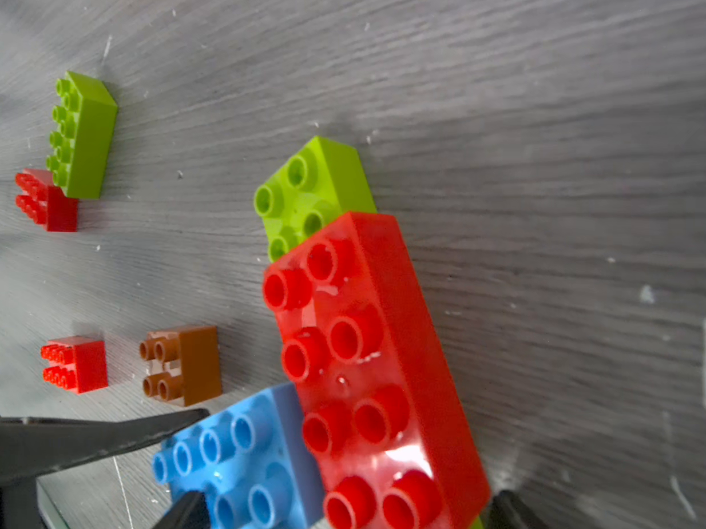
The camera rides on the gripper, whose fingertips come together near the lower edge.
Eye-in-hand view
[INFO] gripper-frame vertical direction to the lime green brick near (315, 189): Up.
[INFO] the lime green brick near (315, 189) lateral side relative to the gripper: Left.
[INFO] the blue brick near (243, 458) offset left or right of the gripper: Left 2.9 centimetres.
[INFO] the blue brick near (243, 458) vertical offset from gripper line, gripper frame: Up 0.7 centimetres.
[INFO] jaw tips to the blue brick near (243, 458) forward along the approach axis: 0.8 centimetres.
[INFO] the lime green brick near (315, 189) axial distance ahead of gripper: 4.2 centimetres.
